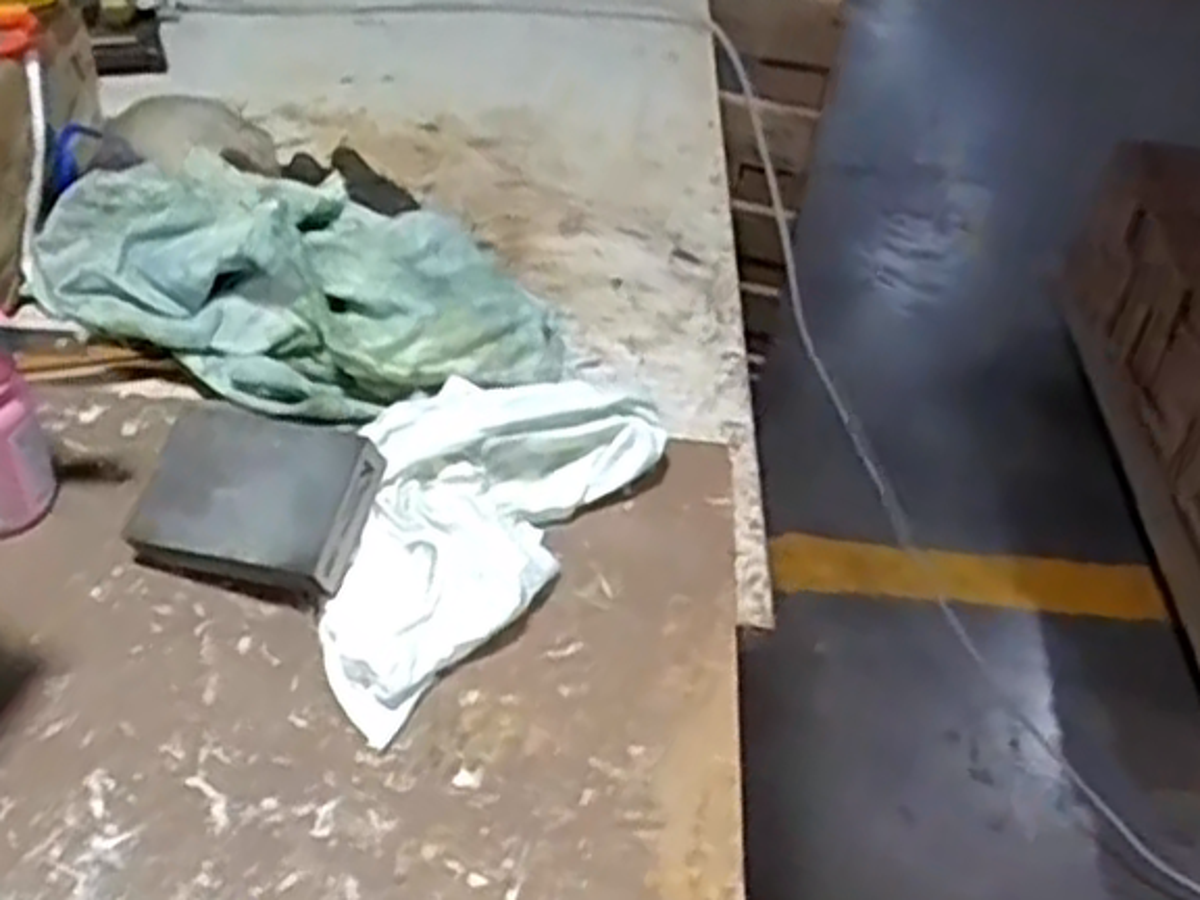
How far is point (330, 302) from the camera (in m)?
0.672
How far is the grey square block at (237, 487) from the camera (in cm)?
58.0
